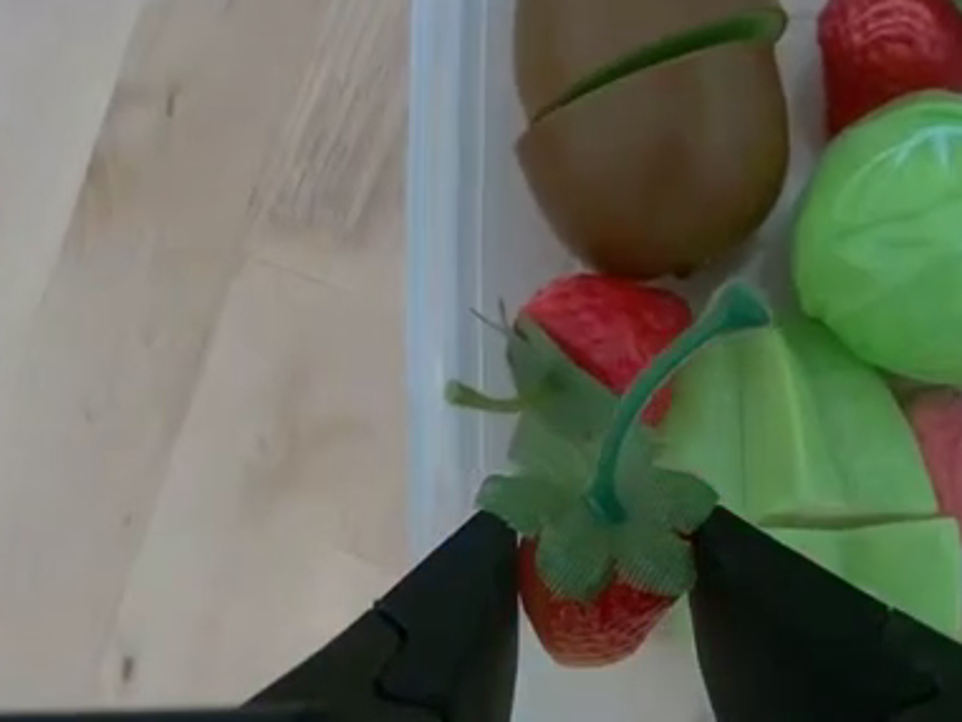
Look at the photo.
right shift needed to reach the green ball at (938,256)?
Yep.

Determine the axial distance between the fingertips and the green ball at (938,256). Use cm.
2.9

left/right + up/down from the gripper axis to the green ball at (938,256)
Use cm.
5.2 to the right and 3.4 up

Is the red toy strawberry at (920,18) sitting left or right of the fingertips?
right

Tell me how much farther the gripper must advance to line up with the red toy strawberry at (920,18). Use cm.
5.9

